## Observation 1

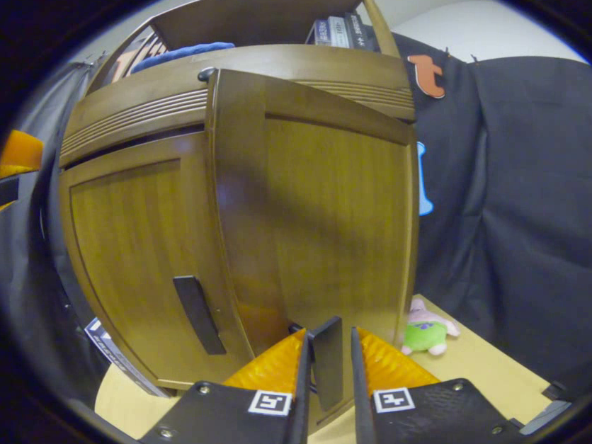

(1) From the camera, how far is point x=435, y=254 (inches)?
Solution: 30.2 inches
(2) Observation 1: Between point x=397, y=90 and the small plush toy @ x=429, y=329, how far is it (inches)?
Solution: 23.1 inches
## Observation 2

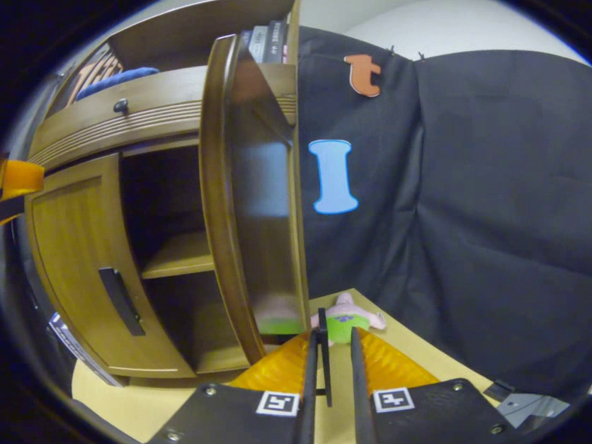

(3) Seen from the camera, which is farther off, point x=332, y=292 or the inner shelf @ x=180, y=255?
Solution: point x=332, y=292
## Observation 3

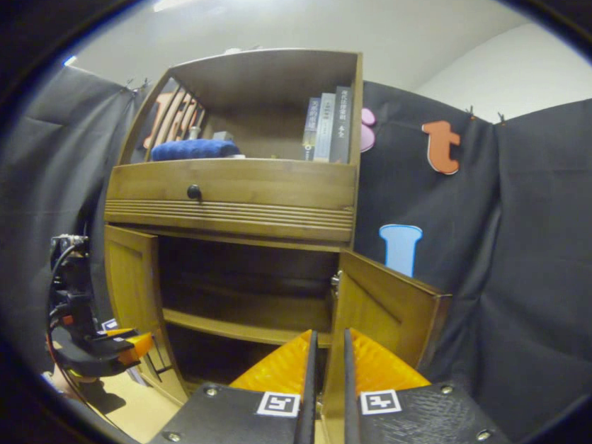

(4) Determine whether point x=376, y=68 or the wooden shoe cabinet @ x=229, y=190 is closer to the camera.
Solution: the wooden shoe cabinet @ x=229, y=190
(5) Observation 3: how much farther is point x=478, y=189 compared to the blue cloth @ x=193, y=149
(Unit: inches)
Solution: 11.4 inches
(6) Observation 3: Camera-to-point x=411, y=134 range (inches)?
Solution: 29.5 inches
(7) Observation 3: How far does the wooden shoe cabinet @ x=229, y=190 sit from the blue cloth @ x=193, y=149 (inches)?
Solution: 6.0 inches
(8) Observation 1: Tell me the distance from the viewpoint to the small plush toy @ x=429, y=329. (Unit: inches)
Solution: 17.2 inches
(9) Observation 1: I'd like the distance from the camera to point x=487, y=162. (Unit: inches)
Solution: 27.5 inches
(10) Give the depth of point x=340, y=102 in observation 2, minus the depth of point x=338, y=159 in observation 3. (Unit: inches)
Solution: 11.3 inches
